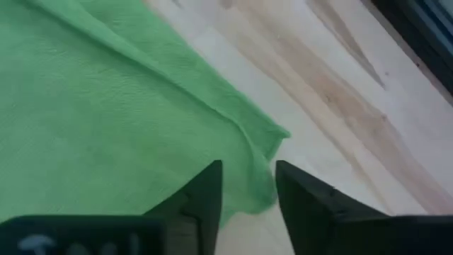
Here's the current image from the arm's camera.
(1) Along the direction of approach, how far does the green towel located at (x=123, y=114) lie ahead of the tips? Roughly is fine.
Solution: Only counting the approach direction, the green towel located at (x=123, y=114) is forward of the fingertip plane by 4 cm.
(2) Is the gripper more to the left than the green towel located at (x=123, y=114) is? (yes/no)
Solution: No
